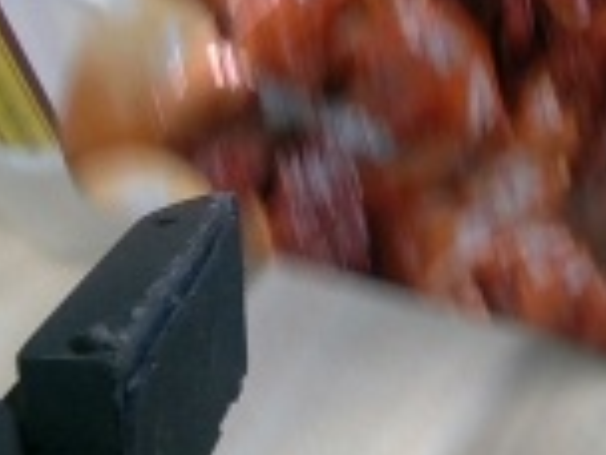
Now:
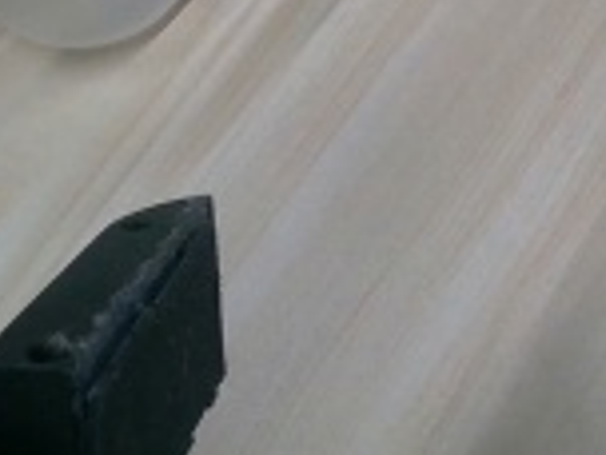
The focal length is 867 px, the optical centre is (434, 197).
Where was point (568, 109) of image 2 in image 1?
hidden
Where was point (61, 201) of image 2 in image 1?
hidden
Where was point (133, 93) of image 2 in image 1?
hidden
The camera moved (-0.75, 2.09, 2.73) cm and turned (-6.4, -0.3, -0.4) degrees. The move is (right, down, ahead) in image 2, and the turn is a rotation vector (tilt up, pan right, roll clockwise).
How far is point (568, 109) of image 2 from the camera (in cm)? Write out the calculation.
Same point in image 1: hidden, so can't triangulate
Estimated depth ≈ 18.6 cm
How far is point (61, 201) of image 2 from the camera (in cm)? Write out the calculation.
Same point in image 1: hidden, so can't triangulate
Estimated depth ≈ 17.3 cm
